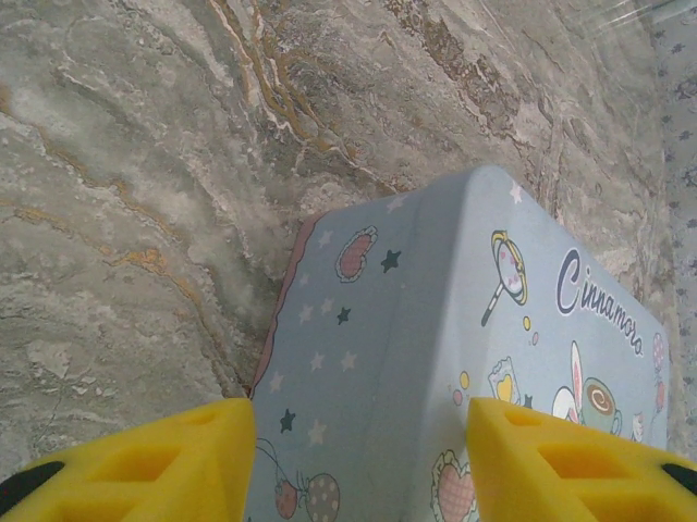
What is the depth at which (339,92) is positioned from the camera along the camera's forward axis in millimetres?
175

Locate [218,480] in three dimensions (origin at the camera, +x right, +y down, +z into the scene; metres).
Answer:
(-0.022, 0.037, 0.072)

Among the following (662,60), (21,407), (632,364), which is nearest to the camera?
(21,407)

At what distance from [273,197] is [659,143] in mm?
547

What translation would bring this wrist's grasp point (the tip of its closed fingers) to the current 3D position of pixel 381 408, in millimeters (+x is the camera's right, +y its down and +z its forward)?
(6, -2, 2)

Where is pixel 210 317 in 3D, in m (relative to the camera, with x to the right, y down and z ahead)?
(-0.042, 0.018, 0.134)

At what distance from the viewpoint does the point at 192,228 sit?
131 mm

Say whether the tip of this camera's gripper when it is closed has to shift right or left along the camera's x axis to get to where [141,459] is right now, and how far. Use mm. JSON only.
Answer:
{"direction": "left", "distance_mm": 37}

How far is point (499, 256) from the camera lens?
0.11 meters

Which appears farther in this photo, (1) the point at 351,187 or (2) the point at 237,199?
(1) the point at 351,187

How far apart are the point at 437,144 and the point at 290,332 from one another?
0.437ft

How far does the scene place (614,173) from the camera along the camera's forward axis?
39.2 cm

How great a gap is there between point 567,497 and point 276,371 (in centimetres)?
9.1

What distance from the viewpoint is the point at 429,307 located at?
97mm

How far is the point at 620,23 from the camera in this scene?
436mm

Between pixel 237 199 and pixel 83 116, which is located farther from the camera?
pixel 237 199

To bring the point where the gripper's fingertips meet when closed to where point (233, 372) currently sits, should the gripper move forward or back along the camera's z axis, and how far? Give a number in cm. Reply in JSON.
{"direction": "forward", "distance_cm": 4.5}

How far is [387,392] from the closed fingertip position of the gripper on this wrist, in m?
0.009

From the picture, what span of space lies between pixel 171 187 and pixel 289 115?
0.05m

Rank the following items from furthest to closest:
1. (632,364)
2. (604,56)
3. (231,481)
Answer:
1. (604,56)
2. (632,364)
3. (231,481)

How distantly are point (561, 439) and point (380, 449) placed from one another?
0.119 feet

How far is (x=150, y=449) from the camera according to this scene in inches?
2.81

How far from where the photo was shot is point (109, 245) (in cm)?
11.6

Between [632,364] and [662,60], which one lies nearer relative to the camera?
[632,364]

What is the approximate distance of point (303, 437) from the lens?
0.11 metres

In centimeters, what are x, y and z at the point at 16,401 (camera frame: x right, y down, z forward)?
(-7.9, 3.4, 10.1)

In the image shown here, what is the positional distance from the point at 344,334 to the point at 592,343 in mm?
86
